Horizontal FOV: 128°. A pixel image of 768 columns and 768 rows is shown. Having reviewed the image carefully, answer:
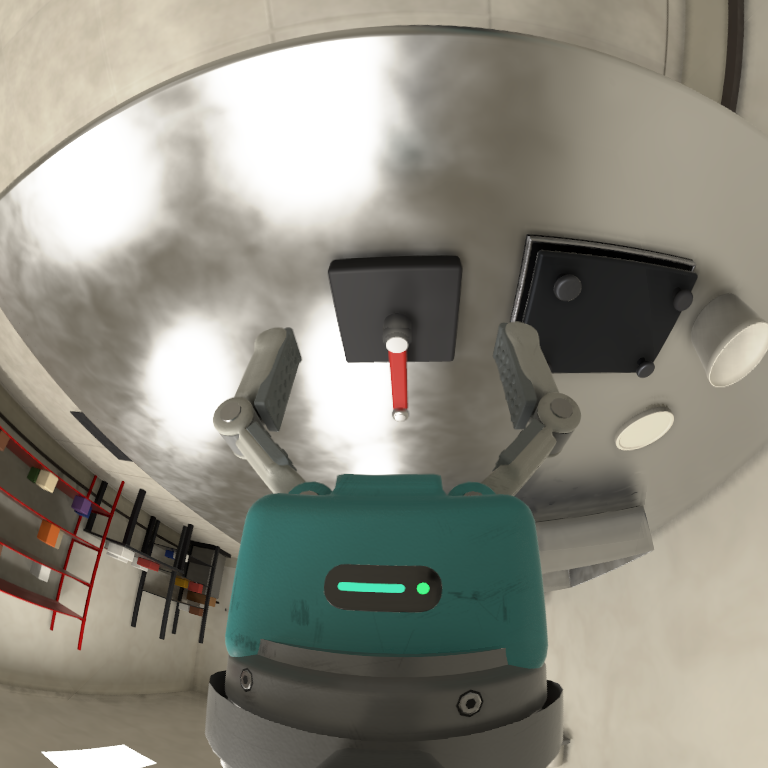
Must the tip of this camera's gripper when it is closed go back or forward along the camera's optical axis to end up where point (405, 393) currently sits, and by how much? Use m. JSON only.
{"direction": "forward", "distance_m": 0.180}

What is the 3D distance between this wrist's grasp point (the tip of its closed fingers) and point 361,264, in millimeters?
144

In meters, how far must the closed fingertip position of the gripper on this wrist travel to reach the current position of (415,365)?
0.223

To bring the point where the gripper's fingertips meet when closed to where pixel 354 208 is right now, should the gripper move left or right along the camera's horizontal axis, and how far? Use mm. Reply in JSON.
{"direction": "left", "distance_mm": 25}

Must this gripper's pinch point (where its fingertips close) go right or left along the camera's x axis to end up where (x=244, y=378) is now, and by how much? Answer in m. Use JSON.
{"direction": "left", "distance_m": 0.047}

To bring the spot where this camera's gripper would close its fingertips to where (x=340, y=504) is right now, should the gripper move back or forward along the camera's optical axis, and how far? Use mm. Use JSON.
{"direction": "back", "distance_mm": 59}

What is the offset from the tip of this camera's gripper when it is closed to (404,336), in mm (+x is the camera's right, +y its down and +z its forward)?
(11, -19, 132)

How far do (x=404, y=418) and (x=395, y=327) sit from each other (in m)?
0.099

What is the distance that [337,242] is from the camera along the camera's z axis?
243mm

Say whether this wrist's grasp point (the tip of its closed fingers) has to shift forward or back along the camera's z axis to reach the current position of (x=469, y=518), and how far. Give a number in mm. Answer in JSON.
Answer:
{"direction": "back", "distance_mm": 63}

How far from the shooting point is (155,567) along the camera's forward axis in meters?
3.378

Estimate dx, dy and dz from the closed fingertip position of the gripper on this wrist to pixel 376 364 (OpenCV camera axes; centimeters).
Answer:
(-1.2, -0.3, 22.2)

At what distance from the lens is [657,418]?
0.387 m

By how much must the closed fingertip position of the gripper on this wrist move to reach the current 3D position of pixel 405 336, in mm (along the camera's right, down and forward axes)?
(12, -19, 132)

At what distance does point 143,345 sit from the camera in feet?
1.078

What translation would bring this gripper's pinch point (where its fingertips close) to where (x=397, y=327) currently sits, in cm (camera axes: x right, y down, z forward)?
(0.6, -2.6, 13.2)

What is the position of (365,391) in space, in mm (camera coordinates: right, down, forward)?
(-20, 8, 374)

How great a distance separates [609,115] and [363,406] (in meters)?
0.368

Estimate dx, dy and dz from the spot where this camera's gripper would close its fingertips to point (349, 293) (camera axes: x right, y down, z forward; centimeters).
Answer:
(-3.0, -5.3, 13.6)
